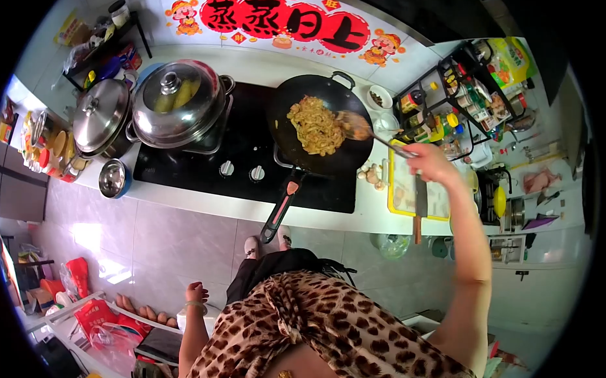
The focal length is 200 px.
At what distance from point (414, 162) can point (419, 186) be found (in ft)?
1.403

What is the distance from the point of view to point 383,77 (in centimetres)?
68.4

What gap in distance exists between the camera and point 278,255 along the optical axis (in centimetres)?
49.6

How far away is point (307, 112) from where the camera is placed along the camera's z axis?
0.569 metres

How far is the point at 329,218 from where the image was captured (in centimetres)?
62.5

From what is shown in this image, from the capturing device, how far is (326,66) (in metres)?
0.677

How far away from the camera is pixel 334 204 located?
635 millimetres

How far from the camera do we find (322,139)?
581 millimetres

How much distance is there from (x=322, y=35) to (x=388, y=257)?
0.898m

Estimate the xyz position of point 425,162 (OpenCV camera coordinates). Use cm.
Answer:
(24.5, -5.2, 34.2)

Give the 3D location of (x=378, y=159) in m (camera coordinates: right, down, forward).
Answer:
(0.287, -0.111, 0.720)

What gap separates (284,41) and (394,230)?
0.803m

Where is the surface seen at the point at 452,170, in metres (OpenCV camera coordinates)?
(0.263, -0.033, 0.277)

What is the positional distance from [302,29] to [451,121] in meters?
0.640

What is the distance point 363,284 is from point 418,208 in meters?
1.195

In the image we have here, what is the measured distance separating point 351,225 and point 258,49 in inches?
28.50

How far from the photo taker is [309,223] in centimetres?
61.9

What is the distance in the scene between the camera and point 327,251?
59.30 inches
